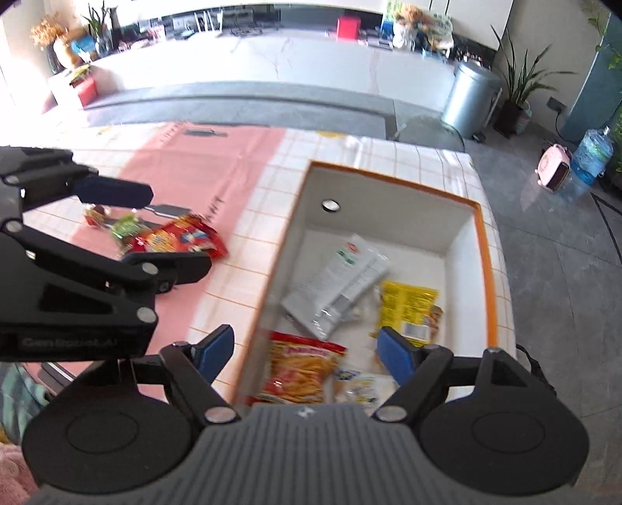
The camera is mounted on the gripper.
depth of the box at <487, 272>: 262 millimeters.
the cloth at <218, 163> depth value: 483 millimeters.
camera range to point <313, 392>: 257 millimeters.
